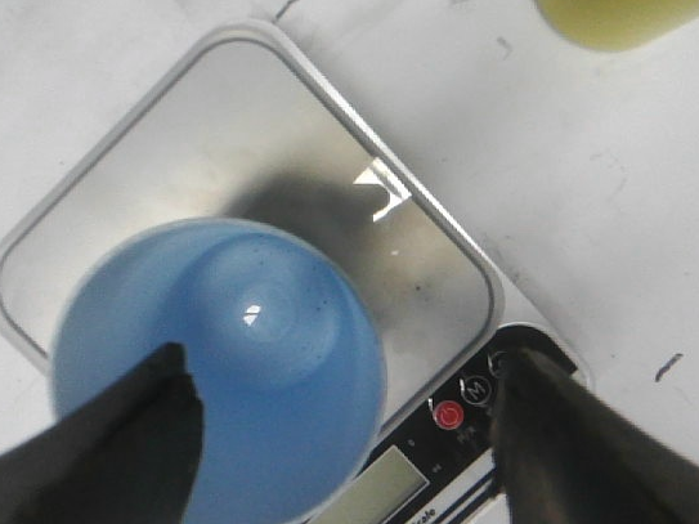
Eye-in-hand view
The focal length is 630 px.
**Question:** What's the distance between the surface at (549, 303) and the surface at (367, 482)?
(1) 102 mm
(2) 172 mm
**Answer:** 1

**Question:** Tell me the distance between the camera and the surface at (90, 144).
(1) 512 mm
(2) 1038 mm
(3) 252 mm
**Answer:** 3

**Question:** Work out how far the surface at (549, 303) is from the camera's viewpoint.
(1) 259 mm
(2) 542 mm
**Answer:** 1

